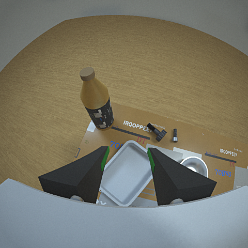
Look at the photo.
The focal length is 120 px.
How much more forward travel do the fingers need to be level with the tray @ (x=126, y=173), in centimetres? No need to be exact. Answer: roughly 18 cm
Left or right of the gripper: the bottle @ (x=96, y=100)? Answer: left
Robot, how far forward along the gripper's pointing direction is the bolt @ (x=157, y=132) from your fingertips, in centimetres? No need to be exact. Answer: roughly 24 cm
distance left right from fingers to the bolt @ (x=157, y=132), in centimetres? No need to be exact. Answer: right 8 cm
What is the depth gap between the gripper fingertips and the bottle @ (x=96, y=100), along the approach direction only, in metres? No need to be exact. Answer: roughly 0.15 m
